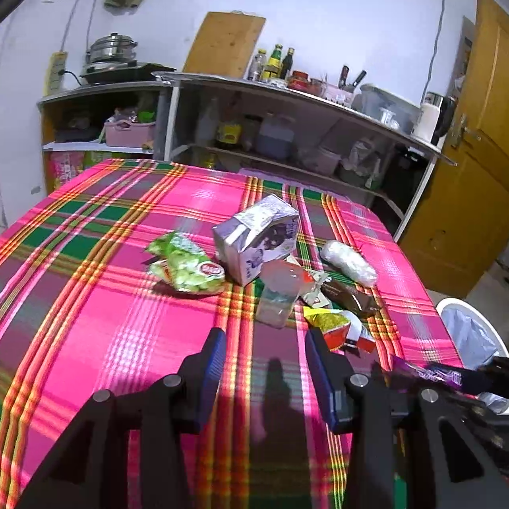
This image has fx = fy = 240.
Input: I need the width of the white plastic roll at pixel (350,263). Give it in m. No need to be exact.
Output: approximately 0.03 metres
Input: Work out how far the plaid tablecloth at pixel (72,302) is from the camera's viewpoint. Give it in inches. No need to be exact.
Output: approximately 6 inches
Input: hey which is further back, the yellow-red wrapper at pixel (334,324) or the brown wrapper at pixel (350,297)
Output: the brown wrapper
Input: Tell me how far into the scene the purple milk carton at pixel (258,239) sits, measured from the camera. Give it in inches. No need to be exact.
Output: approximately 8 inches
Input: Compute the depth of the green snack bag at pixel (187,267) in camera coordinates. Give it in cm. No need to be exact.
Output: approximately 19 centimetres
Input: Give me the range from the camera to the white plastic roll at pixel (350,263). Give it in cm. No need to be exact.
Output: approximately 26 centimetres
